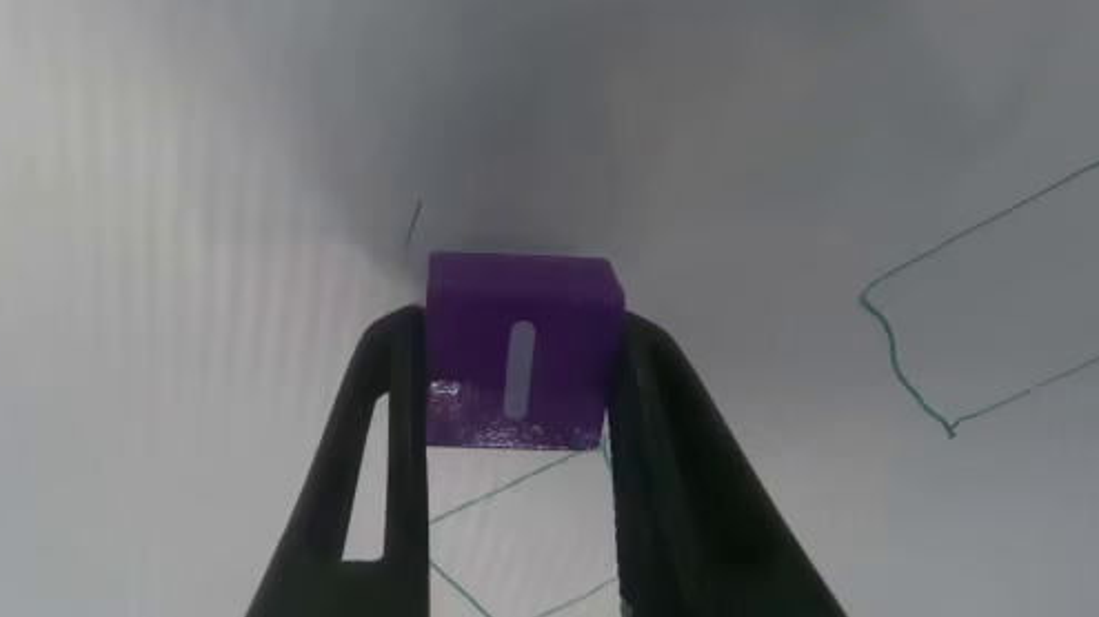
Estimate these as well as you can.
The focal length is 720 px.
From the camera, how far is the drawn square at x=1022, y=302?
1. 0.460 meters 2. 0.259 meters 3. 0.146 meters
3
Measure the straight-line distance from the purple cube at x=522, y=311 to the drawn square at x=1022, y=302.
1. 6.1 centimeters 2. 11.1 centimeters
2
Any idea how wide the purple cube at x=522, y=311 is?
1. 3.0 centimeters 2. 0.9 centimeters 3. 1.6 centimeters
1
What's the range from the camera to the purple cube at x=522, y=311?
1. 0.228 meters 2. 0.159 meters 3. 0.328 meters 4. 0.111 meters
4
